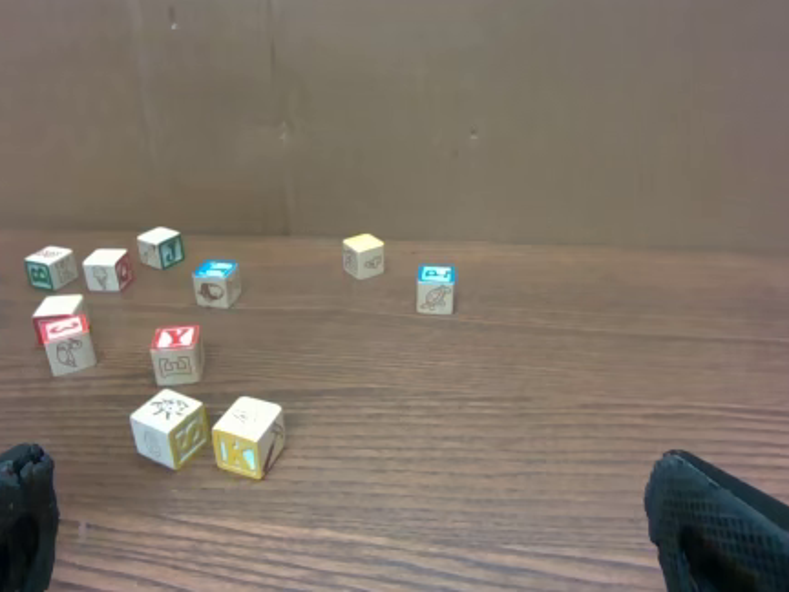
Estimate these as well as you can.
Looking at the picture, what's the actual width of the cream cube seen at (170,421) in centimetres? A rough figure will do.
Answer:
4
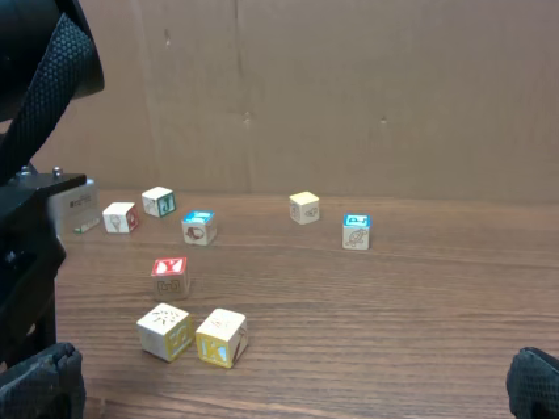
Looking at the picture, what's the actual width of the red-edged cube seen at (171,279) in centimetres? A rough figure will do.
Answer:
3
